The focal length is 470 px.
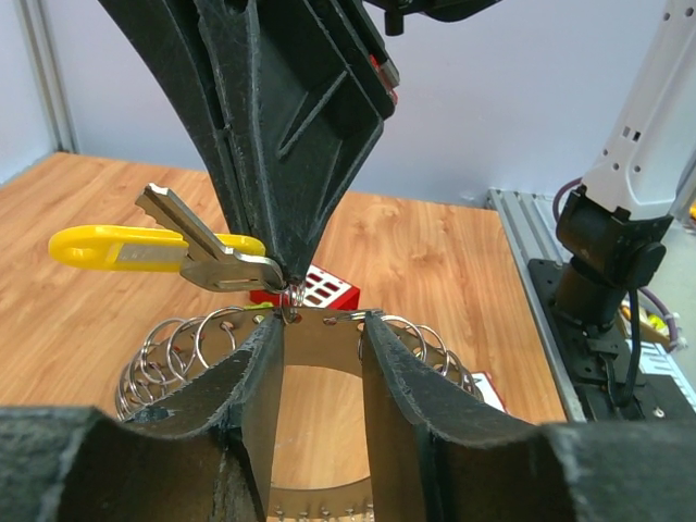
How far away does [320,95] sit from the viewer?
0.161 meters

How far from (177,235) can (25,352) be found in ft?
1.323

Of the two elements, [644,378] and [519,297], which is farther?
[519,297]

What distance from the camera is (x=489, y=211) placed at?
2.366ft

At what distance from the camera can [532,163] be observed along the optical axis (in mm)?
763

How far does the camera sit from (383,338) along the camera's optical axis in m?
0.117

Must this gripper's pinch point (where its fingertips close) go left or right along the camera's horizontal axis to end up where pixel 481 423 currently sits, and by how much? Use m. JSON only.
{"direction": "right", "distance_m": 0.028}

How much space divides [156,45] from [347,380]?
0.335 meters

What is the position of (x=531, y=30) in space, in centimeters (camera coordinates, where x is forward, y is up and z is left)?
(65.5, 31.6, -25.1)

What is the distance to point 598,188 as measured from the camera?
0.444 meters

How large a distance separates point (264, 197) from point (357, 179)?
682mm

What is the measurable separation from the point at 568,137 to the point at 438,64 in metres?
0.234

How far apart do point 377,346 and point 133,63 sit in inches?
30.11

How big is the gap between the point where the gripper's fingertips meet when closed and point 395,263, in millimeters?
438

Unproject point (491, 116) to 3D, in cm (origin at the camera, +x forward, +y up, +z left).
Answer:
(72.6, 21.9, -21.7)

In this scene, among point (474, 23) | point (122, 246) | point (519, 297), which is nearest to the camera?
point (122, 246)

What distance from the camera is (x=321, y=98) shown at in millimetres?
160

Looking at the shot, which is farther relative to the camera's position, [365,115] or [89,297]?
[89,297]

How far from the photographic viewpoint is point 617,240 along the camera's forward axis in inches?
16.99

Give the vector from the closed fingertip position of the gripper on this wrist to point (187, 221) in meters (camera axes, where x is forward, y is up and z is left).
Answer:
(-0.053, 0.027, 0.025)

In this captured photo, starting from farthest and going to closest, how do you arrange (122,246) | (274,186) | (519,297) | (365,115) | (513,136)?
(513,136), (519,297), (365,115), (274,186), (122,246)

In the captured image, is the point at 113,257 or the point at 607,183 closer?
the point at 113,257

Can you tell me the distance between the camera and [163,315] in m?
0.464

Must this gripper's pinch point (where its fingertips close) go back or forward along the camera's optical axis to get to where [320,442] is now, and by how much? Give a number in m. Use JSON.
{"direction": "forward", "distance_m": 0.220}

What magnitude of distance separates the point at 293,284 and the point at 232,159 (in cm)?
4.0

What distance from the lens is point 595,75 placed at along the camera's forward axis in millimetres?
683

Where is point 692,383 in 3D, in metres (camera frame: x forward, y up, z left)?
(0.469, -0.120, -0.336)
